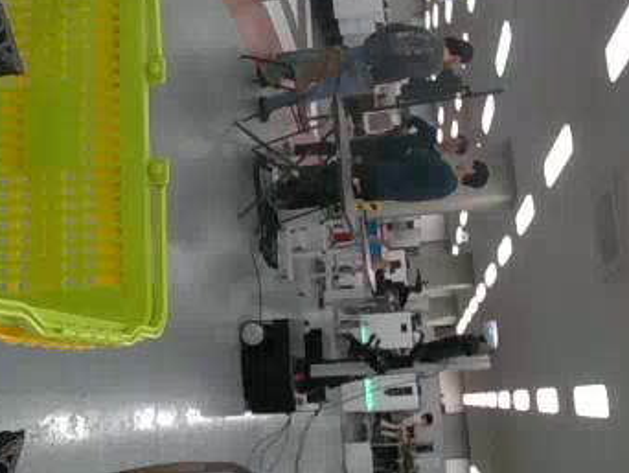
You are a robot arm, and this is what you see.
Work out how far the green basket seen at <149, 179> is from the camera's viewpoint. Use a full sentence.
The z-distance from the camera to the green basket seen at <149, 179> is 22.1 inches.
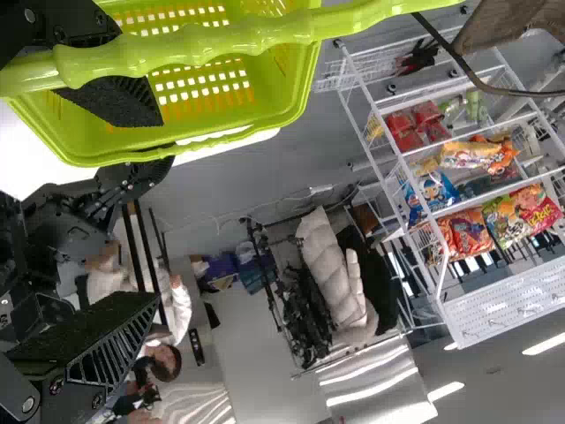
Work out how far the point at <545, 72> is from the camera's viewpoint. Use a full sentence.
The z-distance from the camera to the point at <545, 72> is 105.1 inches.
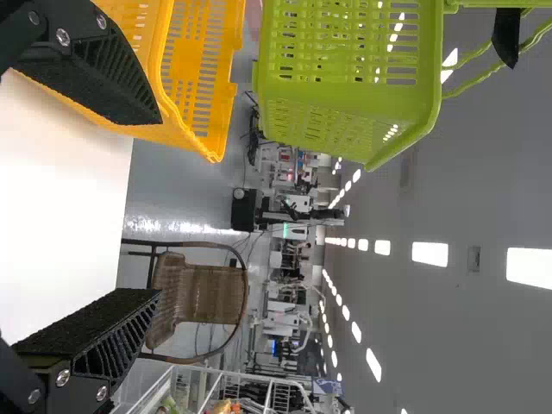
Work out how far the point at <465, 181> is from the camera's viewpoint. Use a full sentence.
The z-distance from the camera to the point at <465, 181> is 145.0 inches.
